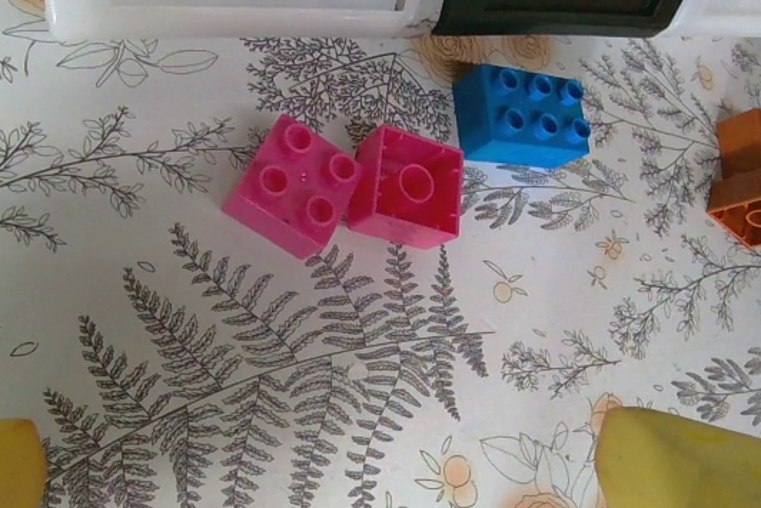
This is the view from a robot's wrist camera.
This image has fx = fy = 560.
Which of the blue brick at pixel (521, 113) or the orange brick at pixel (740, 178) would a right-to-left scan of the image pass over first?
The orange brick
Counting the orange brick at pixel (740, 178) and the blue brick at pixel (521, 113), how many lie further right in the image than the blue brick at pixel (521, 113): none or one?
One
